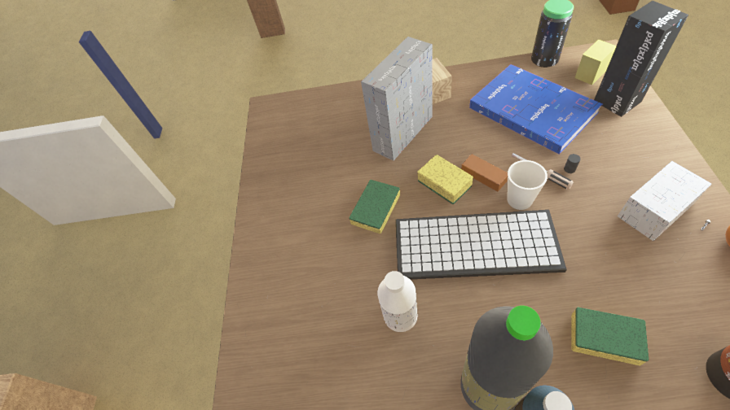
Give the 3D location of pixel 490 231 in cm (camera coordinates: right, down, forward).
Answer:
(24.0, 5.1, 80.0)

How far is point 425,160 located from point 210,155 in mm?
1691

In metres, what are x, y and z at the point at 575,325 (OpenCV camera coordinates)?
(0.341, 0.196, 0.675)

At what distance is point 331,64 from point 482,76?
5.650 feet

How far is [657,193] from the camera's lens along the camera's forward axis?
0.745m

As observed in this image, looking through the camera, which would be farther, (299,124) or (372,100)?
(299,124)

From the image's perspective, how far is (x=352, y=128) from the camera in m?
1.030

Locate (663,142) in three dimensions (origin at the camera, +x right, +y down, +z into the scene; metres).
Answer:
(0.633, -0.132, 0.884)

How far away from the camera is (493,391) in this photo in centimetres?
50.3

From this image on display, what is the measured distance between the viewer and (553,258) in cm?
75.2

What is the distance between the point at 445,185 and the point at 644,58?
1.511 feet

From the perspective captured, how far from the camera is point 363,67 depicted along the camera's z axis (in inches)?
100.88

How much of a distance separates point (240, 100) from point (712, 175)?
2.315 metres

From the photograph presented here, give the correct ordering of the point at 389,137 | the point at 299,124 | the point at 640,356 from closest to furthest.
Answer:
the point at 640,356
the point at 389,137
the point at 299,124

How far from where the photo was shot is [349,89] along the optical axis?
111.5 cm

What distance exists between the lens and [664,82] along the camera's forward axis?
217.1 centimetres

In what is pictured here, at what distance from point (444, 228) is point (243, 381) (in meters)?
0.457

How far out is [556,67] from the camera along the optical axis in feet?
3.472

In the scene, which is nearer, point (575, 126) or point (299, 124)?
point (575, 126)

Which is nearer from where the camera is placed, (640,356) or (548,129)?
(640,356)

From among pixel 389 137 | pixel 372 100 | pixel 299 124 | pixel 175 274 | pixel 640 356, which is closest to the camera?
pixel 640 356

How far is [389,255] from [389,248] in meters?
0.016

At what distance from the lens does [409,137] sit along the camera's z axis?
3.164 ft
